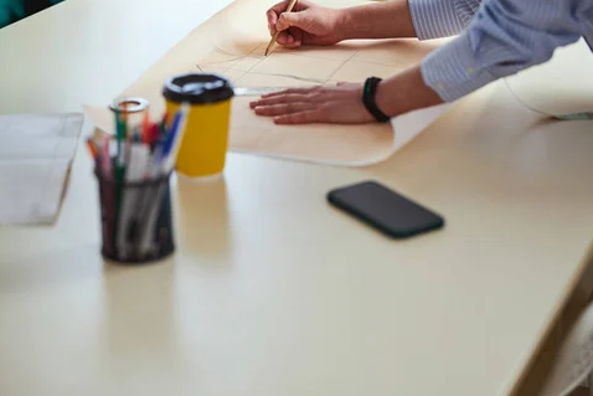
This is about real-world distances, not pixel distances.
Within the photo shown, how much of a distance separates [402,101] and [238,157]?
220 millimetres

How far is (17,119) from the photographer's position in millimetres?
1308

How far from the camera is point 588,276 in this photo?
4.68 ft

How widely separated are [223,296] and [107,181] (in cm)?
15

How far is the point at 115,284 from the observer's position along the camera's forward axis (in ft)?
3.10

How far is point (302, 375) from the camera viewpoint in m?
0.82

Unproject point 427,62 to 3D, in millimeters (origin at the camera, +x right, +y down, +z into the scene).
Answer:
(161, -167, 1228)

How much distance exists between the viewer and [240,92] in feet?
4.56

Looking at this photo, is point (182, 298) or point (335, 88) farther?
point (335, 88)

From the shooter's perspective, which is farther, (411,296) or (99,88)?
(99,88)

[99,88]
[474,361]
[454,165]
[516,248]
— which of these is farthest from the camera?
[99,88]

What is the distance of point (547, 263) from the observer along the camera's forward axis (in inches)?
38.8

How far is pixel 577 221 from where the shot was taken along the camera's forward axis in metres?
1.07

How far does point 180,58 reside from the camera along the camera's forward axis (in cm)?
150

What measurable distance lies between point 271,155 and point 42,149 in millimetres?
275

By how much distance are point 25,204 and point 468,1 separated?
0.79 m

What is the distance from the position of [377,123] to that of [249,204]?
0.27m

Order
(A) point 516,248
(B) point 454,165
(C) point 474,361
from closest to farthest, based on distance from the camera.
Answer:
(C) point 474,361
(A) point 516,248
(B) point 454,165

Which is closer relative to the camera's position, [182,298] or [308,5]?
[182,298]

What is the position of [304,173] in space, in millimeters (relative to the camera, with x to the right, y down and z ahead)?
(9, -29, 1174)

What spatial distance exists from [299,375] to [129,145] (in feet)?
0.90

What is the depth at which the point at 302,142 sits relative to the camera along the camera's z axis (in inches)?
49.1

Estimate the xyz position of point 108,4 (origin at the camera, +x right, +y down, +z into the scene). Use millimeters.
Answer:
(-344, -355, 1837)
